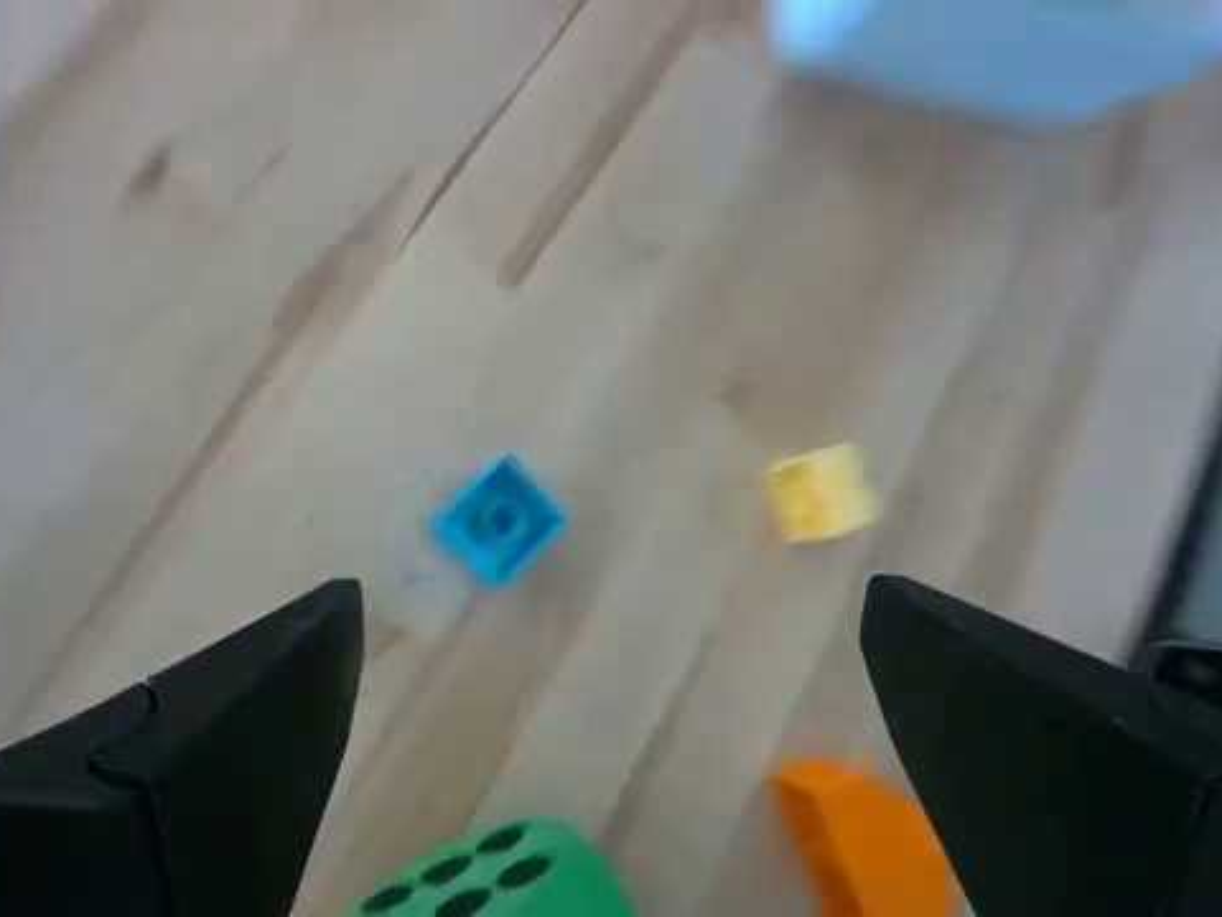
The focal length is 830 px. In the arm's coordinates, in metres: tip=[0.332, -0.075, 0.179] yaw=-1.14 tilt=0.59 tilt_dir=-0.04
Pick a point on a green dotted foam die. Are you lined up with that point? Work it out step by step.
Green dotted foam die: pixel (523, 869)
Where the gripper would land: (419, 607)
Offset right in the image ≈ 0.022 m
Offset up in the image ≈ -0.071 m
Image right, in the arm's axes = (cos(yaw), sin(yaw)) = (cos(-1.14), sin(-1.14)) = (0.418, -0.909)
Image up, in the arm's axes = (-sin(yaw), cos(yaw)) = (0.909, 0.418)
Move = offset right × image right + offset up × image up = 0.022 × (0.418, -0.909) + (-0.071) × (0.909, 0.418) = (-0.055, -0.050) m
Target = tip + move = (0.332, -0.075) + (-0.055, -0.050) = (0.277, -0.125) m
Length of the move = √((-0.055)² + (-0.050)²) = 0.074 m
Lined up (within 0.02 m)? 0.074 ≥ 0.02, so no
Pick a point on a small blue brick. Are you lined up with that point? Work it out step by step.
Small blue brick: pixel (500, 520)
Where the gripper would land: (419, 607)
Offset right in the image ≈ 0.025 m
Offset up in the image ≈ 0.029 m
Image right, in the arm's axes = (cos(yaw), sin(yaw)) = (cos(-1.14), sin(-1.14)) = (0.418, -0.909)
Image up, in the arm's axes = (-sin(yaw), cos(yaw)) = (0.909, 0.418)
Move = offset right × image right + offset up × image up = 0.025 × (0.418, -0.909) + 0.029 × (0.909, 0.418) = (0.037, -0.011) m
Target = tip + move = (0.332, -0.075) + (0.037, -0.011) = (0.369, -0.086) m
Length of the move = √(0.037² + (-0.011)²) = 0.039 m
Lined up (within 0.02 m)? 0.039 ≥ 0.02, so no
